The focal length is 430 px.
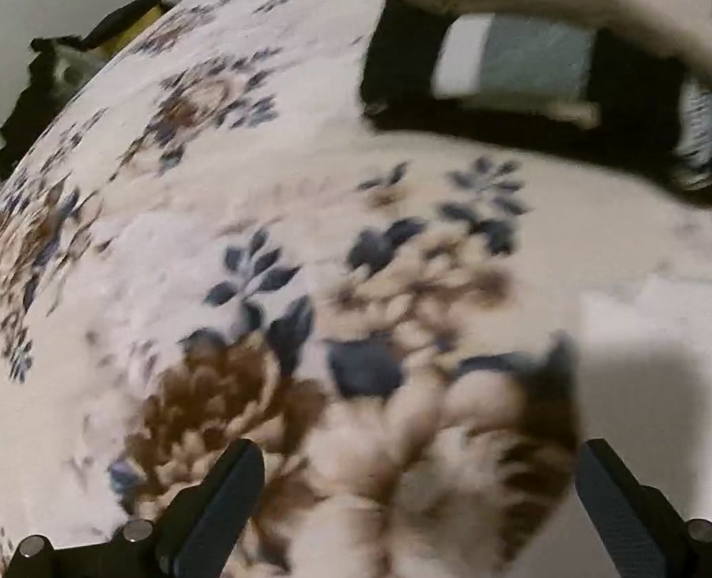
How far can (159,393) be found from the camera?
0.273m

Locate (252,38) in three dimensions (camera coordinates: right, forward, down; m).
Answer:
(-0.157, 0.516, -0.355)

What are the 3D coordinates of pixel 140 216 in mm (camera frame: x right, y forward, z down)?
(-212, 373, -73)

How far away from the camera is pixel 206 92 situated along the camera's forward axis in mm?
459

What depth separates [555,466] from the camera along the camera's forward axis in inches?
8.03

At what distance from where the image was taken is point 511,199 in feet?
0.944

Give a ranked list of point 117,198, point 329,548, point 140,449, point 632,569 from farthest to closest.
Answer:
1. point 117,198
2. point 140,449
3. point 329,548
4. point 632,569

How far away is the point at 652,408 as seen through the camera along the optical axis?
0.212m

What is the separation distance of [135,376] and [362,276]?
186 millimetres

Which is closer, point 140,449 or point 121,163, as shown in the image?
point 140,449

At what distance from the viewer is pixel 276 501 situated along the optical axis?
0.224 metres

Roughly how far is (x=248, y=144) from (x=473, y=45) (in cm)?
22.5

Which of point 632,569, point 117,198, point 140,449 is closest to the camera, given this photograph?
point 632,569

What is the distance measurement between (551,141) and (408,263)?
14.7 centimetres

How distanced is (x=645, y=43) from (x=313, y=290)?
0.279m

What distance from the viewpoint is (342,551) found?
0.656ft

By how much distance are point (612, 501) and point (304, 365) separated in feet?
0.669

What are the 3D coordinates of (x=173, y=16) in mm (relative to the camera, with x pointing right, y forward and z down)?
(-421, 728, -596)

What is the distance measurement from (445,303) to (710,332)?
19.8 centimetres

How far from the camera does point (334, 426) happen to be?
236 millimetres

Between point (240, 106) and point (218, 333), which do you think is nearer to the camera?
point (218, 333)

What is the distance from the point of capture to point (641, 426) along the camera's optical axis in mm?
209

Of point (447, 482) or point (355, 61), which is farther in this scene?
point (355, 61)
